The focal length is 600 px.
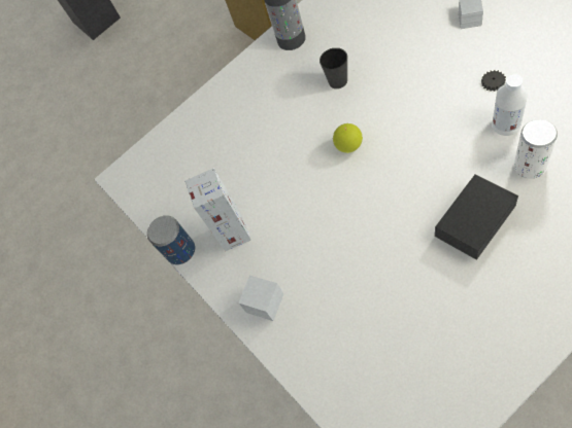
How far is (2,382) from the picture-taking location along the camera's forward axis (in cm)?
228.2

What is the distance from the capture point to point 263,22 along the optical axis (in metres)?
2.60

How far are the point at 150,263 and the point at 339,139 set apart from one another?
127.7 centimetres

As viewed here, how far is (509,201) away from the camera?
1217 mm

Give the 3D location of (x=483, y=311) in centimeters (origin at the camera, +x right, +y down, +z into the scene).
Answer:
(38.1, 18.8, 117.1)

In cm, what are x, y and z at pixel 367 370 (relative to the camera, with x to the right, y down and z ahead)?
(15.7, 30.5, 116.2)

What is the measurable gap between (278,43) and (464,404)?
1.00 metres

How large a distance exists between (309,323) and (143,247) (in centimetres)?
136.1

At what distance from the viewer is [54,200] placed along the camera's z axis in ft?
8.70

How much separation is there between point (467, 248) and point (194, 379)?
1265mm

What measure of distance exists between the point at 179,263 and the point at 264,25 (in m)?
1.57

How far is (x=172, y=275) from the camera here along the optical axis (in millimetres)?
2346

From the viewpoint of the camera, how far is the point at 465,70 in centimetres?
144.4

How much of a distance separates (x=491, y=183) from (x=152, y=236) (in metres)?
0.71

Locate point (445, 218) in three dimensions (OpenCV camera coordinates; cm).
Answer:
(32.1, 1.0, 122.8)

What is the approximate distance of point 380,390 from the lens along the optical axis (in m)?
1.14

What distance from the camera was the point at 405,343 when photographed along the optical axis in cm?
117.3

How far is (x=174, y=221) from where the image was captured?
1.29m
